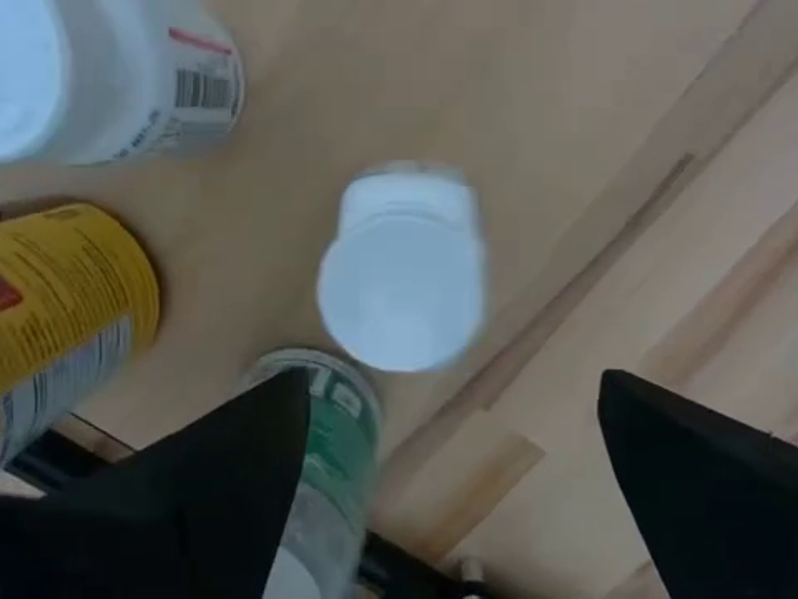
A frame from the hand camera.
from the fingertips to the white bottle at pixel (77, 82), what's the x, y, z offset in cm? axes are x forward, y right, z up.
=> (0.1, -8.0, 6.5)
